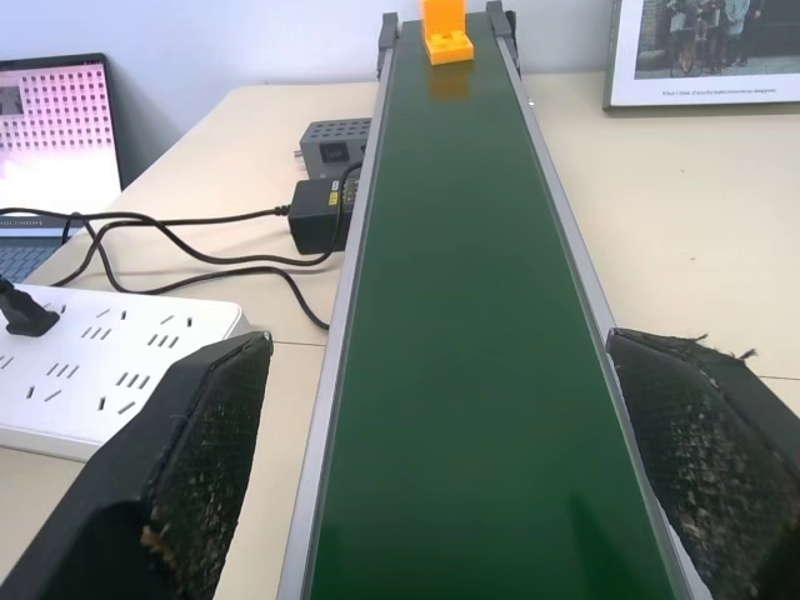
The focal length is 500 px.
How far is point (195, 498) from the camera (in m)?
0.065
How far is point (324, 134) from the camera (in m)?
0.412
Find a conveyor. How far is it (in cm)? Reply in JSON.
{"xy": [469, 324], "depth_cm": 17.5}
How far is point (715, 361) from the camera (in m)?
0.073
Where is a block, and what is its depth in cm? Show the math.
Position in the image: (446, 29)
Edge pixels: (423, 33), (465, 27)
Size in the image = √((465 - 423)² + (33 - 27)²) = 42 px
Actual size ≈ 3.6 cm
Distance = focal length × actual size / size in the image = 500 × 3.6 / 42 = 42.9 cm
